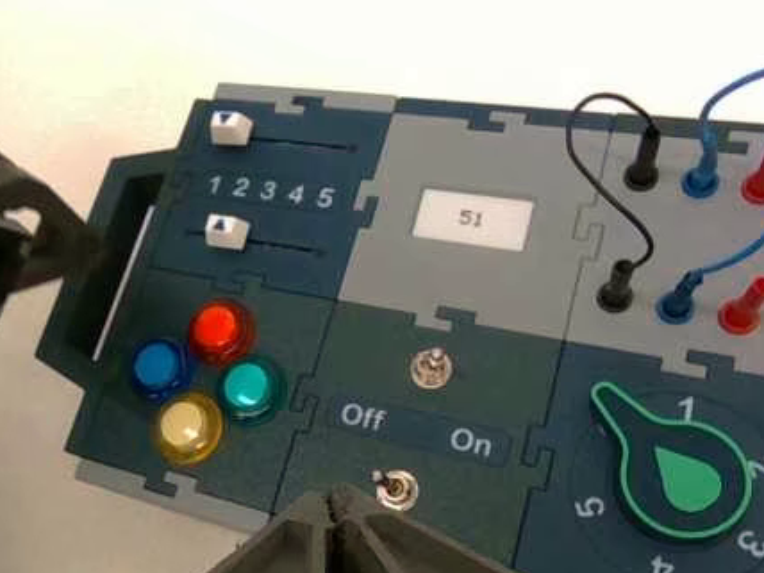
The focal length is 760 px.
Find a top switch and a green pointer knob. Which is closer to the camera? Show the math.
Top switch: at (229, 122), depth ≈ 37.8 cm
Green pointer knob: at (686, 475), depth ≈ 26.2 cm
Depths: 26.2 < 37.8
Answer: green pointer knob
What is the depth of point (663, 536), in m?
0.264
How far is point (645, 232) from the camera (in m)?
0.311
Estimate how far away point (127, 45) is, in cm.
55.8
